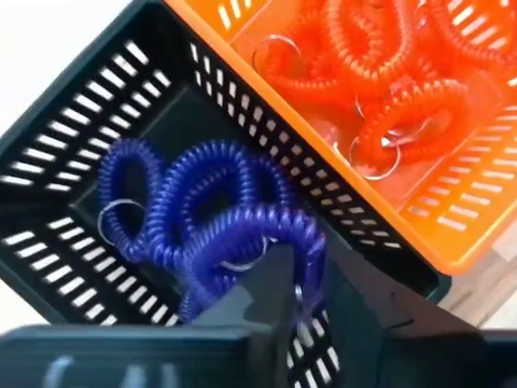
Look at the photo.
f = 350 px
To set a sponge in the same half of the image as the part of the black basket near column 52, row 205, should the robot put it in the right or left half? Answer: left
If you were aiming the camera, would you swing it left or right to put the black basket near column 52, row 205 dead centre? Answer: left
